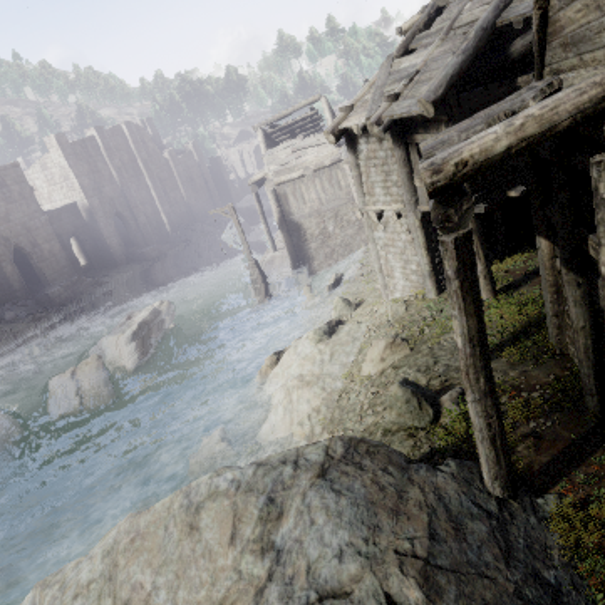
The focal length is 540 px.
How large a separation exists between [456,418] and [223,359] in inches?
645

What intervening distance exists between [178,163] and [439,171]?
62673 mm

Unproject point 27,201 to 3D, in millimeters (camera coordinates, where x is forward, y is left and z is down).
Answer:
(47087, 21810, -8206)

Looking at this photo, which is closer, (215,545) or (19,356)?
(215,545)

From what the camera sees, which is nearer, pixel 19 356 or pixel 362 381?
pixel 362 381

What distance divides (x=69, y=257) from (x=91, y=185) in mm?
7433

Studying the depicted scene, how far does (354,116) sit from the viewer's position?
55.0 ft

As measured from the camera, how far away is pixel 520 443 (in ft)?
29.2

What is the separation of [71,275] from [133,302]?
9.75 metres

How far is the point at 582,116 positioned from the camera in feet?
18.4

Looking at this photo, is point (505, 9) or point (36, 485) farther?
point (36, 485)

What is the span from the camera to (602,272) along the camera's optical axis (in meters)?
6.13

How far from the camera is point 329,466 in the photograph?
25.6ft

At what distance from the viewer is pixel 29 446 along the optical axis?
23.0 metres

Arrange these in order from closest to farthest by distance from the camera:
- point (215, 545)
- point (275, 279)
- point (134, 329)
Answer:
point (215, 545)
point (134, 329)
point (275, 279)

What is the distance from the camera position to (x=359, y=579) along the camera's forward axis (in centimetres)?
605

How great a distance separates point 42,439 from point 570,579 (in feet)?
71.7

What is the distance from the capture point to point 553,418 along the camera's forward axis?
9.20m

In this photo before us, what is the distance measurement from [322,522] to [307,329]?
16.2 metres

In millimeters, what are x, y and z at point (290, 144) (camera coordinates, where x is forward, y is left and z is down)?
(33804, 542, -9861)

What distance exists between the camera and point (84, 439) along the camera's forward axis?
22725 millimetres

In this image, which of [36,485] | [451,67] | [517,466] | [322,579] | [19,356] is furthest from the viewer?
[19,356]

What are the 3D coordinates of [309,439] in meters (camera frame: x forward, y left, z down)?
(13.46, -0.25, 3.40)
